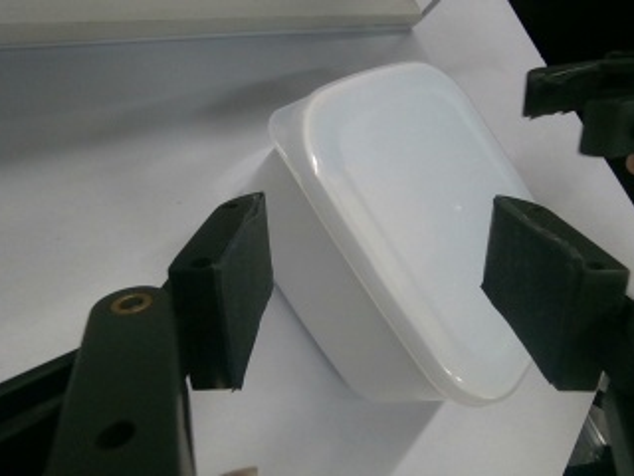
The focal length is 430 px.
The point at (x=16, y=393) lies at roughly 6 centimetres from the camera.
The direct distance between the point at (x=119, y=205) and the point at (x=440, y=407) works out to 17 centimetres.
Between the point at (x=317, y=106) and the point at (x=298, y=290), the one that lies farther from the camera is the point at (x=298, y=290).
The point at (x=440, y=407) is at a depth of 21 centimetres.
